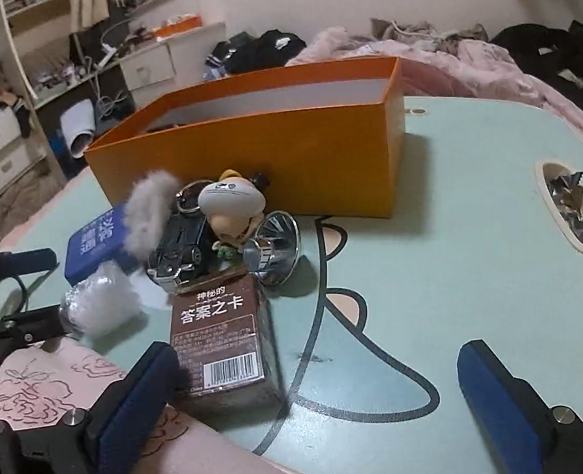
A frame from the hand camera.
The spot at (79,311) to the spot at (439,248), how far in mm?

192 millimeters

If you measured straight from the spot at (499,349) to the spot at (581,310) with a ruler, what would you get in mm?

50 millimeters

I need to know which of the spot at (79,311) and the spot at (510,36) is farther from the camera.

the spot at (510,36)

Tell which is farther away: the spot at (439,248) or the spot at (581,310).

the spot at (439,248)

